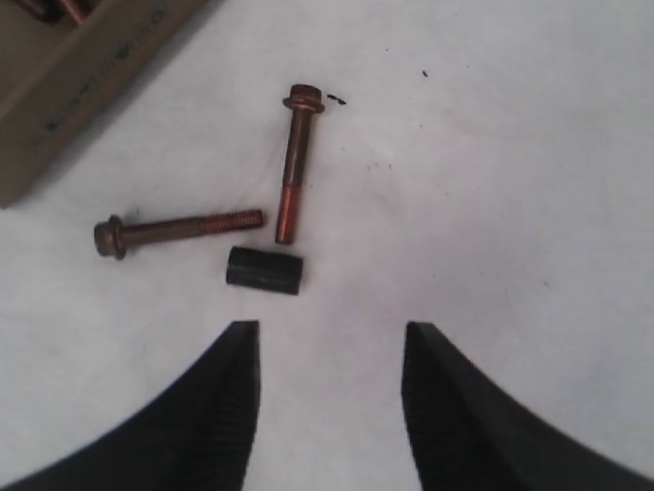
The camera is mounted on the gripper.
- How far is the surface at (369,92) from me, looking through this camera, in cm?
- Approx. 25 centimeters.
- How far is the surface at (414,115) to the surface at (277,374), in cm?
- Approx. 14 centimeters.
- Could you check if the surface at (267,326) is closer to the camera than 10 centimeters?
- No.
